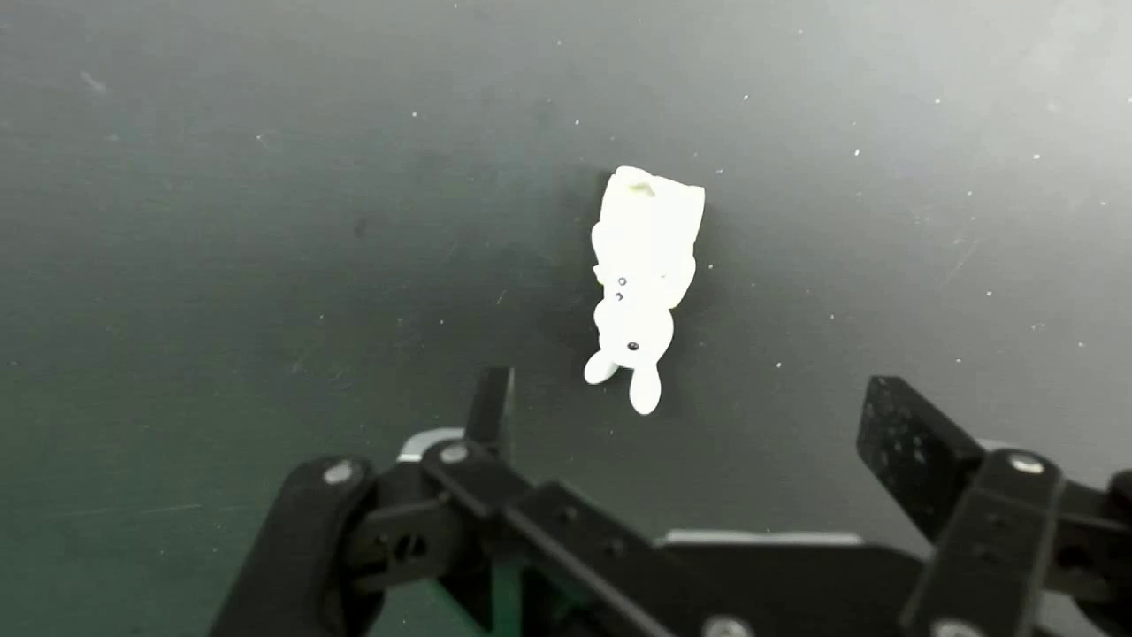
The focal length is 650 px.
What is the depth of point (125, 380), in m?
0.308
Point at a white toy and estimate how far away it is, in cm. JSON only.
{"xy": [646, 238], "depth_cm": 25.8}
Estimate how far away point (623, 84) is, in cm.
25.5
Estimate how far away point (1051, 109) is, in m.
0.253
